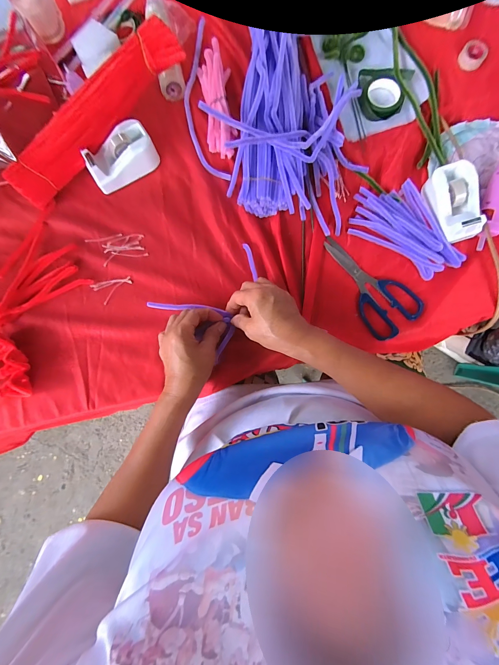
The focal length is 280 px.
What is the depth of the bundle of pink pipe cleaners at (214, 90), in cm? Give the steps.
Endpoints: (211, 39), (229, 159)
Real size ≈ 18.6 cm
Size in the image = √((229 - 211)² + (159 - 39)²) = 121 px
Depth = focal length × real size / size in the image = 280 × 18.6 / 121 = 43.0 cm
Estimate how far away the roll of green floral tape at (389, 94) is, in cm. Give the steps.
Endpoints: (358, 77), (412, 77)
Real size ≈ 8.3 cm
Size in the image = 412 - 358 = 54 px
Depth = focal length × real size / size in the image = 280 × 8.3 / 54 = 43.0 cm
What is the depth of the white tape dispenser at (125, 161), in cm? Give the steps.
Endpoints: (90, 175), (151, 139)
Real size ≈ 10.4 cm
Size in the image = √((151 - 90)² + (175 - 139)²) = 71 px
Depth = focal length × real size / size in the image = 280 × 10.4 / 71 = 41.0 cm
